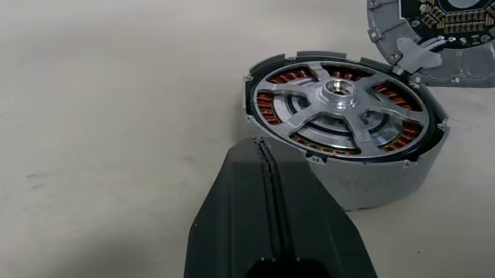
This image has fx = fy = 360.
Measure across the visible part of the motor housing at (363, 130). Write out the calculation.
Real size ≈ 9.0 cm
Endpoints: (270, 58), (424, 178)
Size in the image = √((424 - 270)² + (178 - 58)²) = 195 px
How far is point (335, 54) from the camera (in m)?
0.188
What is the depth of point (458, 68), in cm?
15.3
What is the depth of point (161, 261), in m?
0.118
